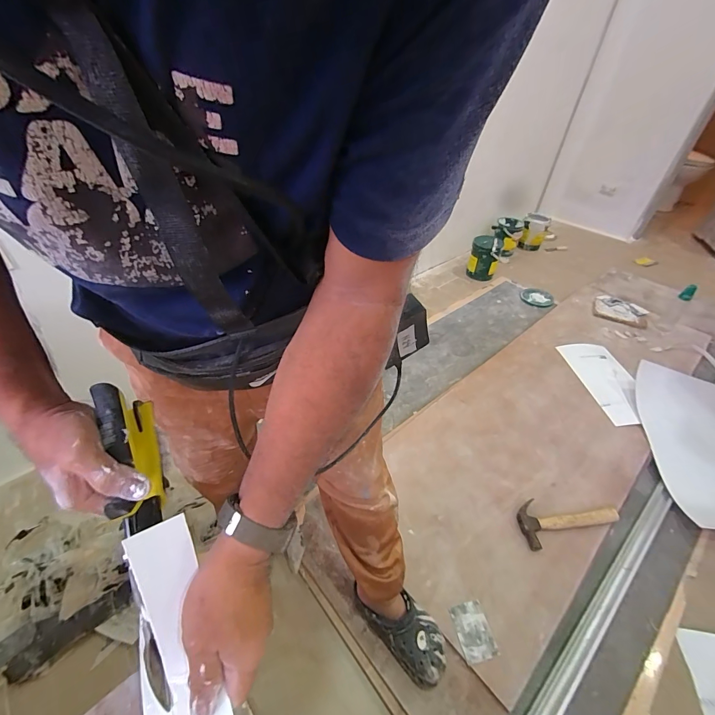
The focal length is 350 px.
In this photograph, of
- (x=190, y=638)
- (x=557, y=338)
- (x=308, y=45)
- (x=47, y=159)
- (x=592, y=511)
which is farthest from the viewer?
(x=557, y=338)

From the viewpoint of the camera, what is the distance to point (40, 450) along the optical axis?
0.26 meters

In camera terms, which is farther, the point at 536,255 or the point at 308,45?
the point at 536,255

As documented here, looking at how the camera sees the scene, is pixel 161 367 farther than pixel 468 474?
No

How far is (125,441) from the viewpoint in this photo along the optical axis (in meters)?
0.29

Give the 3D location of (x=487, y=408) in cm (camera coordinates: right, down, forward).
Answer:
(47.6, 18.6, 128.0)

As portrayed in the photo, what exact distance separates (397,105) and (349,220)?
0.207 ft

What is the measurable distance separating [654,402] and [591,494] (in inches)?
21.41

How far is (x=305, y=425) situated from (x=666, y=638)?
3.663 ft

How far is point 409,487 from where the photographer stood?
3.369 feet

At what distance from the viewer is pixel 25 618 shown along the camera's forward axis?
0.78 metres

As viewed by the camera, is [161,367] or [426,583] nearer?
[161,367]

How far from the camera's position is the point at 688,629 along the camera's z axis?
0.82 metres

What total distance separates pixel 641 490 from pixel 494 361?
2.101 feet

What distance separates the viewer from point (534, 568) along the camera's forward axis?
87.6cm

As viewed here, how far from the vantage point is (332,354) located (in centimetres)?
25.4

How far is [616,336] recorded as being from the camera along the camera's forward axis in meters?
1.65

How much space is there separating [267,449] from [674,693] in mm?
1080

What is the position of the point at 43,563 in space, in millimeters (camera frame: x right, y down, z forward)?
(-749, 490, 831)

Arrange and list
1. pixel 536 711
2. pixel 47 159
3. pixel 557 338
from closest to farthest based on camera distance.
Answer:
pixel 47 159 → pixel 536 711 → pixel 557 338

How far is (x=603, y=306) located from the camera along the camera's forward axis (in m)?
1.81

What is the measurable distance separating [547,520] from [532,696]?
376 mm

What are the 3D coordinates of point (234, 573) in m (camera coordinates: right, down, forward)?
(-0.089, 0.156, 0.252)
